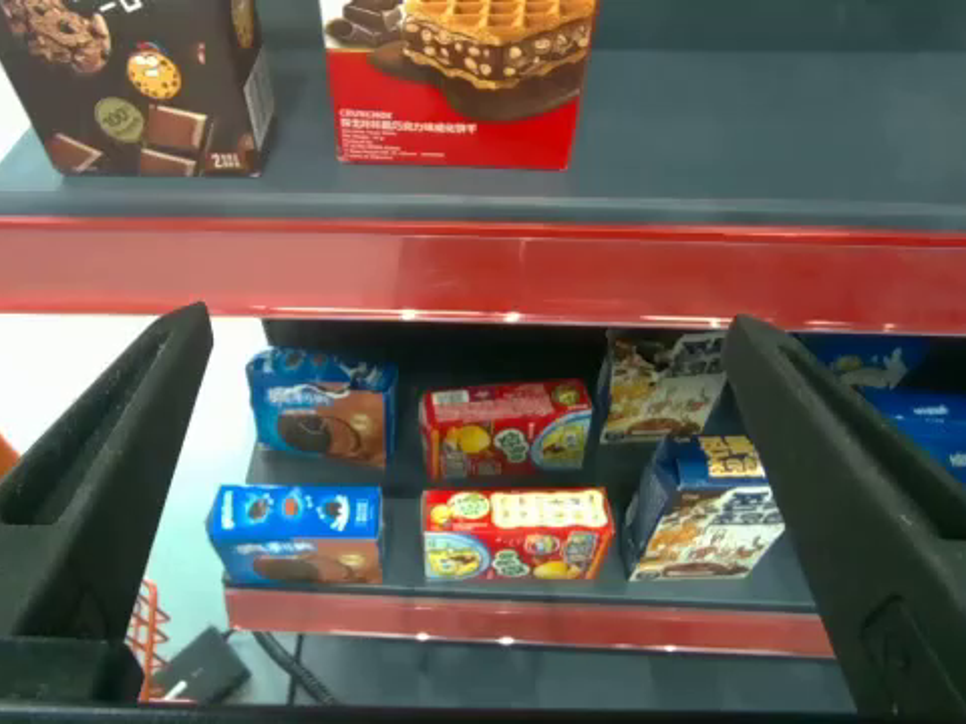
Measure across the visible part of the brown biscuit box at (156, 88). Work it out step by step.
Real size ≈ 9.6 cm
Edge pixels: (17, 88), (270, 88)
Size in the image = 270 - 17 = 253 px
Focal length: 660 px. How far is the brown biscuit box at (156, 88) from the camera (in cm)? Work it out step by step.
Distance = focal length × real size / size in the image = 660 × 9.6 / 253 = 25.0 cm
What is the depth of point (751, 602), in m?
0.552
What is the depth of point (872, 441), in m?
0.095
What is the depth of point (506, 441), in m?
0.619
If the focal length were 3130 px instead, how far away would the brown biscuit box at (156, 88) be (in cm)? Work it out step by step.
Distance = focal length × real size / size in the image = 3130 × 9.6 / 253 = 118.8 cm
